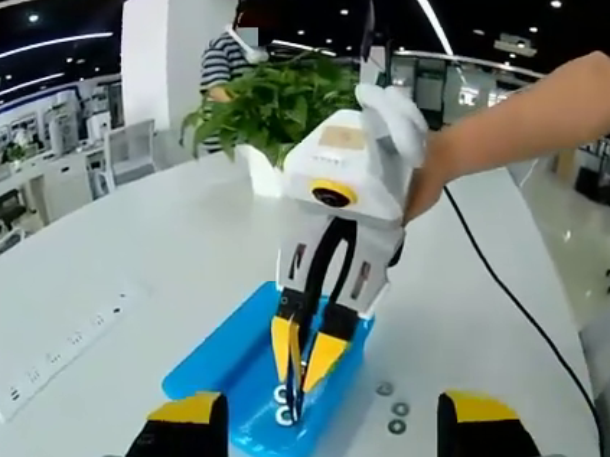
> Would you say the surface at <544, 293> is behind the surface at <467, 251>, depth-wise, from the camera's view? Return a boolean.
false
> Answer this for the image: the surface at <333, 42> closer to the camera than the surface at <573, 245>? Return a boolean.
false
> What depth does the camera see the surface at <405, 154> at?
about 15.5 centimeters
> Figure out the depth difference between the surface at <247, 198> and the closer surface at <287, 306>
about 50.9 centimeters
